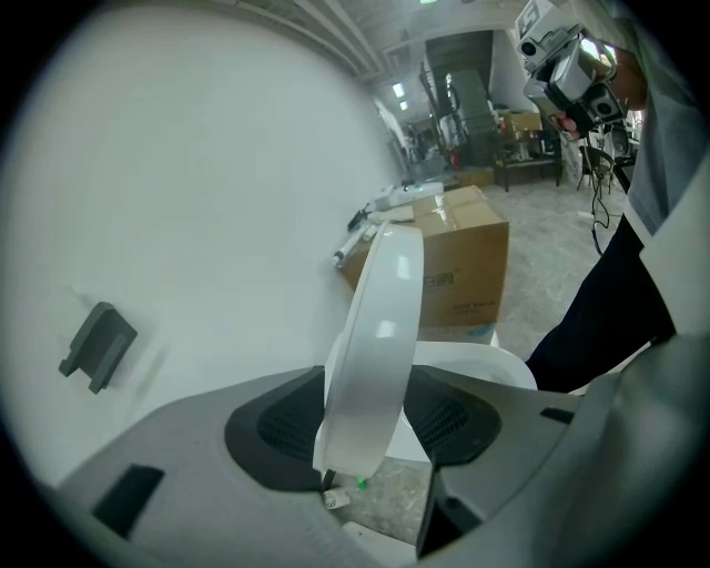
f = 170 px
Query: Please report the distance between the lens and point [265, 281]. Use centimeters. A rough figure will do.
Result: 52 centimeters
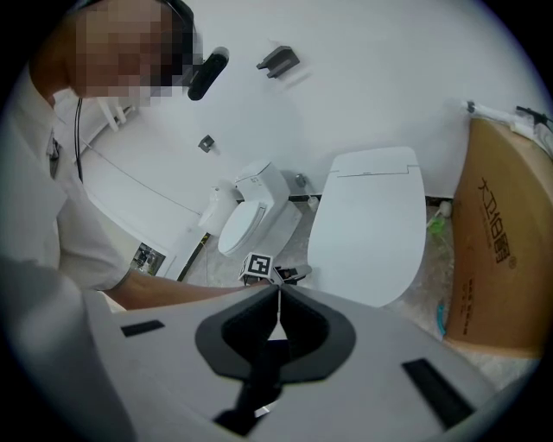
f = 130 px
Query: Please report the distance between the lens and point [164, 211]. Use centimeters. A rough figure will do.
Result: 178 centimeters
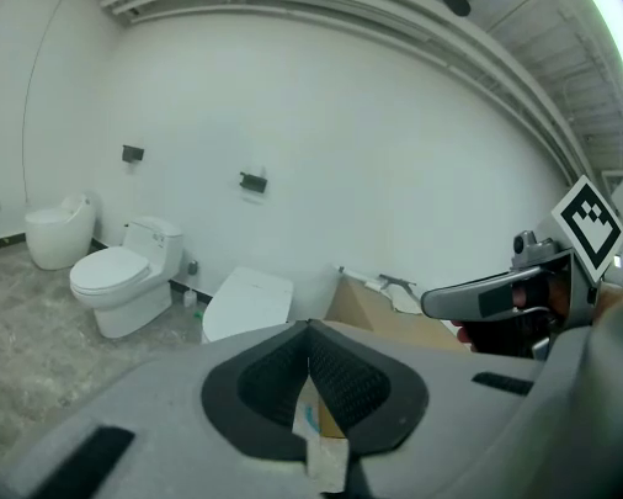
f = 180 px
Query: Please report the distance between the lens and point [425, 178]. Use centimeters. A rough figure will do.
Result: 121 centimeters
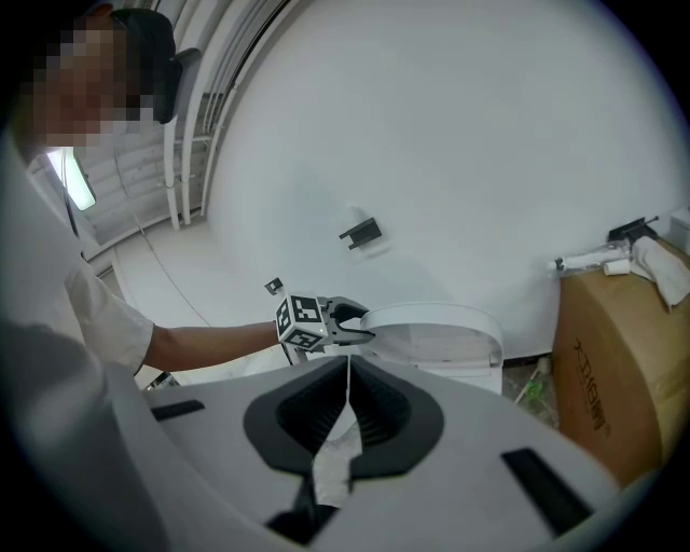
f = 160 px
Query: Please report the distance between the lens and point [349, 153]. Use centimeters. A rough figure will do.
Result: 64 centimeters
